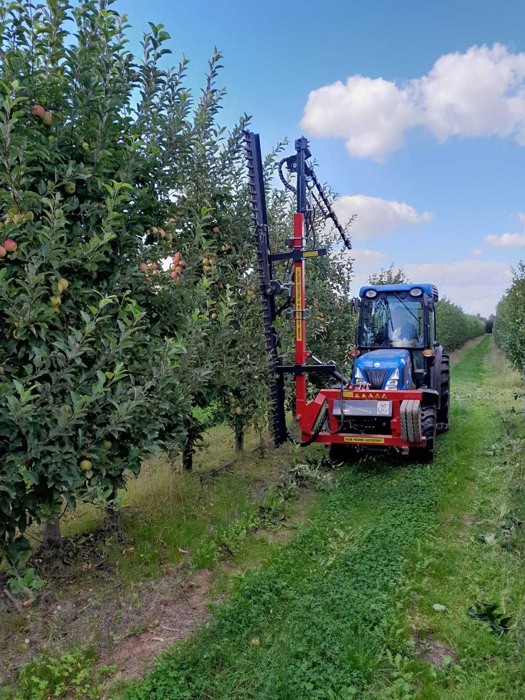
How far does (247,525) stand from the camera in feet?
16.0

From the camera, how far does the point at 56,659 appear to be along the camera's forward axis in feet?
9.63

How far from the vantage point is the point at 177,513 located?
201 inches

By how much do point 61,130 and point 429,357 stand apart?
6045 mm

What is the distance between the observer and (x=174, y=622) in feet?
11.3

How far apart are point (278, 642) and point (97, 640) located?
115 cm

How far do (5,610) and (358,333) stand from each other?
6.10 meters

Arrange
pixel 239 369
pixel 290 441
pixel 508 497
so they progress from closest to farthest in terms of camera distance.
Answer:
pixel 508 497 → pixel 239 369 → pixel 290 441

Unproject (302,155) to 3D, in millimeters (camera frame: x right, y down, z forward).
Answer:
(558, -2677, 6852)

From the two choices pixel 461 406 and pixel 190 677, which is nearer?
pixel 190 677

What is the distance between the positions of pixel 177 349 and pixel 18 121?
1730 millimetres

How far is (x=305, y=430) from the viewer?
267 inches

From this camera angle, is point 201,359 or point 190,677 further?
point 201,359

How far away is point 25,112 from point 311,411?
4796 mm

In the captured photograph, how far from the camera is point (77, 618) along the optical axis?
3.40m

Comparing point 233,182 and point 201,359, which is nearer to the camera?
point 201,359

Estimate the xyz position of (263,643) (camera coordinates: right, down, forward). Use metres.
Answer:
(0.01, 1.81, 3.06)

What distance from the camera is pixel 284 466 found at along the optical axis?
7.19m

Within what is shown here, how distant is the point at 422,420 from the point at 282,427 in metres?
1.93

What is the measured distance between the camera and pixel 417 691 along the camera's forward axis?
2.73 m

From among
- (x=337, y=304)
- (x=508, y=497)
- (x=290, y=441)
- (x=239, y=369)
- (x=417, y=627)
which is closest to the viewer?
(x=417, y=627)

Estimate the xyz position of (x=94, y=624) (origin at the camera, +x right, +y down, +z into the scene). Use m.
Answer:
(-1.11, 1.81, 3.29)

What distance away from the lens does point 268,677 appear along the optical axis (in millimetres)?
2738
